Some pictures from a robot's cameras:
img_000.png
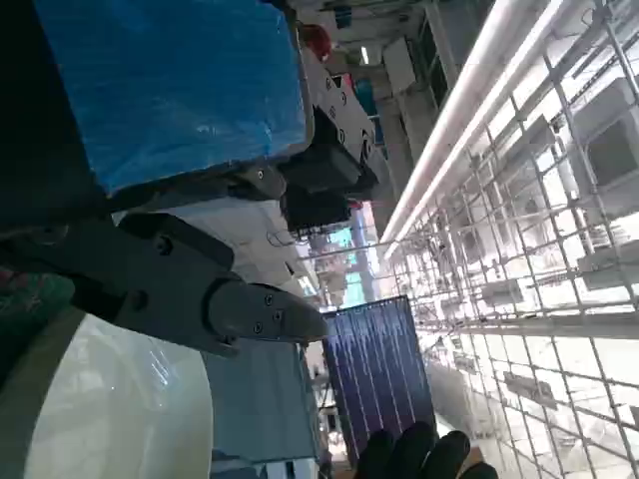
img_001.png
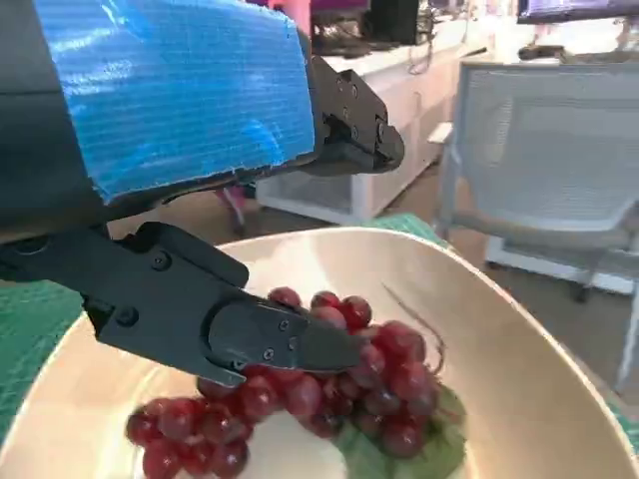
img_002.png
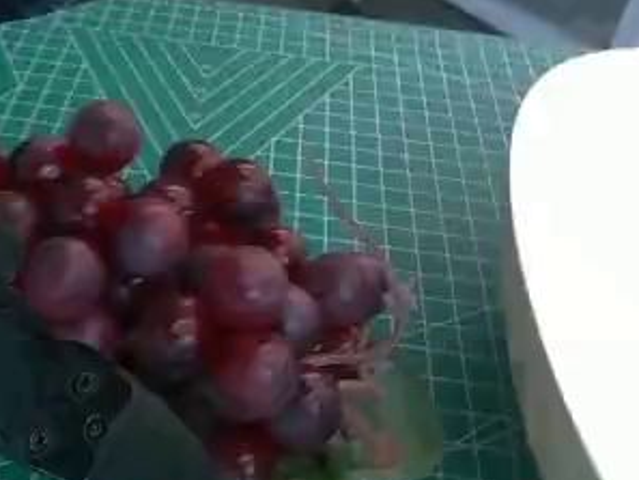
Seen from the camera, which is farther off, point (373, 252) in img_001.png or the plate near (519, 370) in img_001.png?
point (373, 252) in img_001.png

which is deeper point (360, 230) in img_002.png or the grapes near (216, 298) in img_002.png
point (360, 230) in img_002.png

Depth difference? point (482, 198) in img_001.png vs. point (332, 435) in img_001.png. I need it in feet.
2.9 feet

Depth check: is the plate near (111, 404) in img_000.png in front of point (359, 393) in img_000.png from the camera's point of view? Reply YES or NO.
YES

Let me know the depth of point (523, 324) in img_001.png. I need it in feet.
0.6 feet

